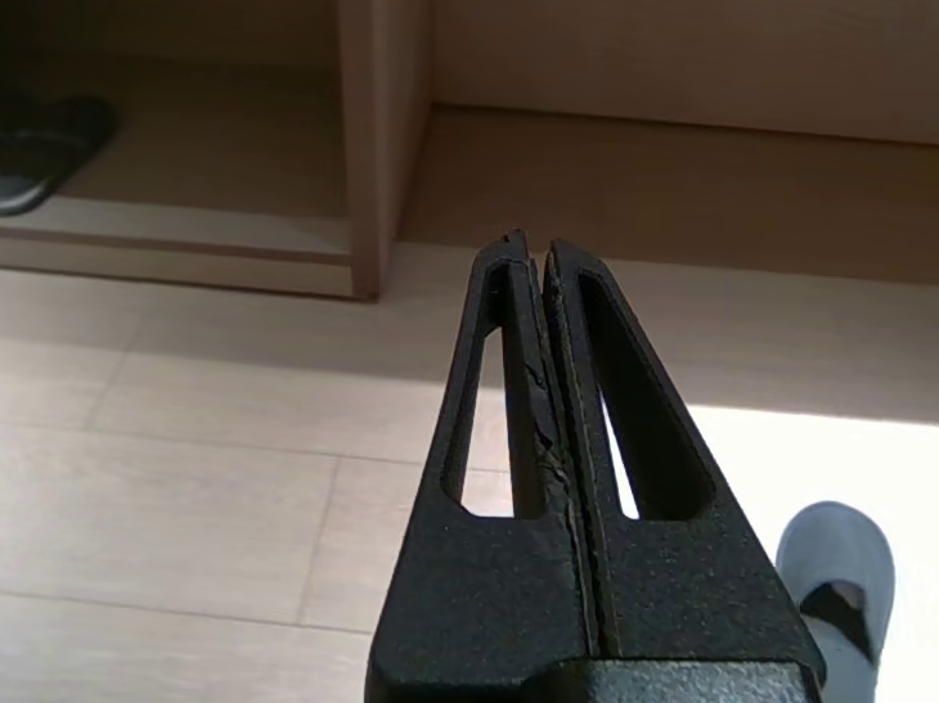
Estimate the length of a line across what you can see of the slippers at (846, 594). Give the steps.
True span ≈ 17.2 cm
Opposite edges: (814, 504), (877, 681)
Span in pixels = √((877 − 814)² + (681 − 504)²) = 188 px
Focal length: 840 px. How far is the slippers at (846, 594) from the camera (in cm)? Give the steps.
Distance = focal length × true span / span in pixels = 840 × 17.2 / 188 = 76.9 cm
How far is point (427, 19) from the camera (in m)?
1.31
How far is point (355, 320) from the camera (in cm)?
107.0
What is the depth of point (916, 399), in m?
1.01
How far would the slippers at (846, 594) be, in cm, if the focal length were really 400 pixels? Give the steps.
Distance = focal length × true span / span in pixels = 400 × 17.2 / 188 = 36.6 cm
